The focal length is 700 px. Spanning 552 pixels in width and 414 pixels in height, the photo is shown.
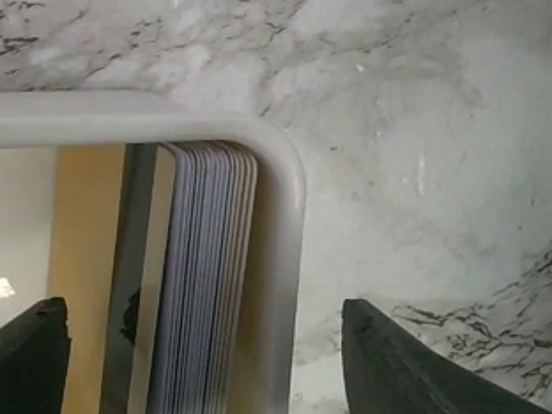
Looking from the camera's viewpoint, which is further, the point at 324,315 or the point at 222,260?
the point at 324,315

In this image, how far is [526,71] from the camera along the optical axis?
20.9 cm

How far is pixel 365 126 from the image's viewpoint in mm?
197

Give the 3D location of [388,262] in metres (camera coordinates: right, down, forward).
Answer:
(0.034, 0.017, 0.215)

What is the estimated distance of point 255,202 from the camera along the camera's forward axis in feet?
0.451

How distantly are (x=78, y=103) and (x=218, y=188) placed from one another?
1.58 inches

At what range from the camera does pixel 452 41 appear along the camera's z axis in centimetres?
19.8

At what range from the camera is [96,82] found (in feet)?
0.552

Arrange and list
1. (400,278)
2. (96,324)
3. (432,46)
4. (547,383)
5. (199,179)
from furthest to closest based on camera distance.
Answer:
(547,383)
(400,278)
(432,46)
(96,324)
(199,179)

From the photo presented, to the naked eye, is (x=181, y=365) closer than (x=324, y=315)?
Yes

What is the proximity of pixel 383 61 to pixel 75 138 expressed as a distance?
0.311 feet

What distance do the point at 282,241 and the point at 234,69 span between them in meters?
0.060

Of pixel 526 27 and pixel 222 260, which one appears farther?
pixel 526 27

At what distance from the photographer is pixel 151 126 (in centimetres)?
13.1

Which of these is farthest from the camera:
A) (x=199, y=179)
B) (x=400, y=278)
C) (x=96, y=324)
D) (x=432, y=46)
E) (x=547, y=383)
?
(x=547, y=383)

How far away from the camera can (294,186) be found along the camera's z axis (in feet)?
0.450

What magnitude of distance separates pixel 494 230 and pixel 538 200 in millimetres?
17

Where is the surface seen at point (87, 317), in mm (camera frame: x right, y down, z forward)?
(-44, 26, 158)

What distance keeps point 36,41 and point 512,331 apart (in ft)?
0.589

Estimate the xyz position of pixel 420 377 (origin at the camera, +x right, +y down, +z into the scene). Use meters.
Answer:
(0.020, 0.024, 0.099)

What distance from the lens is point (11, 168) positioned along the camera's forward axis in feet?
0.548

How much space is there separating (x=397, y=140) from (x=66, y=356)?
11.0cm

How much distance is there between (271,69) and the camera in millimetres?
182
